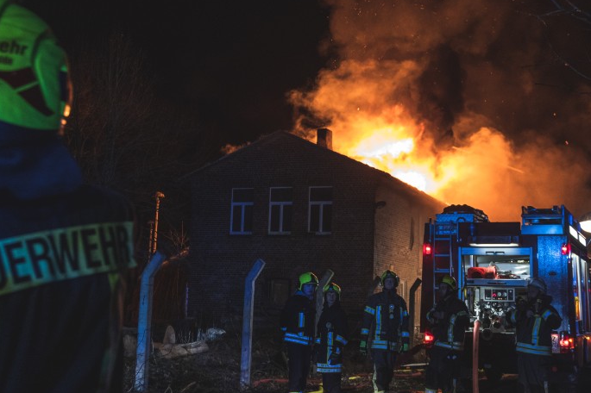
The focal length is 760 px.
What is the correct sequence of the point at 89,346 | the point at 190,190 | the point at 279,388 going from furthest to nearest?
the point at 190,190 → the point at 279,388 → the point at 89,346

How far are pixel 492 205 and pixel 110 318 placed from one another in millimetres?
32792

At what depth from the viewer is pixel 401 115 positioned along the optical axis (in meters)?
32.1

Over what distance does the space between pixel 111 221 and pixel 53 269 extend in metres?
0.23

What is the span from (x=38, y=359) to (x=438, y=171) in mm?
32140

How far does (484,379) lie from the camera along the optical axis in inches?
611

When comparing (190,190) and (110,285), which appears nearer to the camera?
(110,285)

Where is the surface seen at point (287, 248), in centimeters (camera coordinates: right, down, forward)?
(-27, 188, 2792)

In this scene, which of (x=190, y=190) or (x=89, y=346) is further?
(x=190, y=190)

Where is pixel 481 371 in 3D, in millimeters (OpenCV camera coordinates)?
(3640, 3395, 14970)

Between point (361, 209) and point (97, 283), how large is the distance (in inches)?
1002

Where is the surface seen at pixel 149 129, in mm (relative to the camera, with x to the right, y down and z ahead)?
(-5324, -2466, 28122)

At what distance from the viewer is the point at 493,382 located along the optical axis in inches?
561

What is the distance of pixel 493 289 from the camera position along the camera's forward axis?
48.6ft

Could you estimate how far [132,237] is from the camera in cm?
199

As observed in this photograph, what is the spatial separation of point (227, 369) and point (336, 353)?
12.1ft

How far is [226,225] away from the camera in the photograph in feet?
95.3

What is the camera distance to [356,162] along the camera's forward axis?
27.2 m

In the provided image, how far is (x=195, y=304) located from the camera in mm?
28976

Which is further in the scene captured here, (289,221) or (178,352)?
(289,221)

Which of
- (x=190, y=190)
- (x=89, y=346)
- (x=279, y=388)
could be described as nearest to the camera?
(x=89, y=346)

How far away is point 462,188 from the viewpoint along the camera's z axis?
3325 centimetres

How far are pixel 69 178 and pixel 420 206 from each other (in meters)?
30.0
